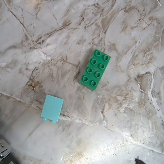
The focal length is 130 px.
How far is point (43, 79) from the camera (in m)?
0.248
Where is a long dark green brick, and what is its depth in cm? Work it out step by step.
Location: (95, 69)
Opposite edges: (86, 87), (103, 52)
Span in pixels = √((103 - 86)² + (87 - 52)²) = 39 px
True span ≈ 6.6 cm
Distance from the camera = focal length · true span / span in pixels = 130 · 6.6 / 39 = 22.0 cm
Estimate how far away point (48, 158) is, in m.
0.238
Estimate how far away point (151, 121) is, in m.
0.244
